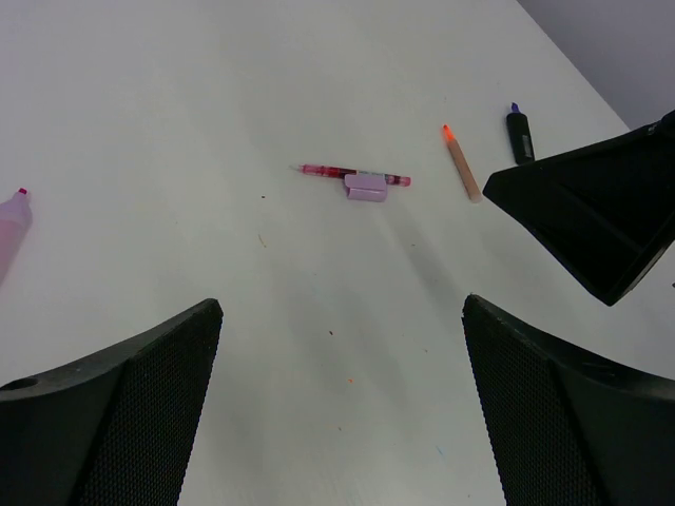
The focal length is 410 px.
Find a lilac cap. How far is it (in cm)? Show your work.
Location: (364, 187)
Endpoints: (346, 186), (386, 189)
Apparent span = √((386 − 346)² + (189 − 186)²) = 40 px
True span ≈ 3.9 cm
Depth = focal length × true span / apparent span = 410 × 3.9 / 40 = 40.0 cm
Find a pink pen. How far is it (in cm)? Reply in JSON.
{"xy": [15, 211], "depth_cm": 30.1}
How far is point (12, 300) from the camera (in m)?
0.28
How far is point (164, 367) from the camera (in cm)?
10.4
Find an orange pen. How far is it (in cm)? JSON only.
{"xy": [469, 179], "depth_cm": 44.9}
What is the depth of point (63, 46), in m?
0.39
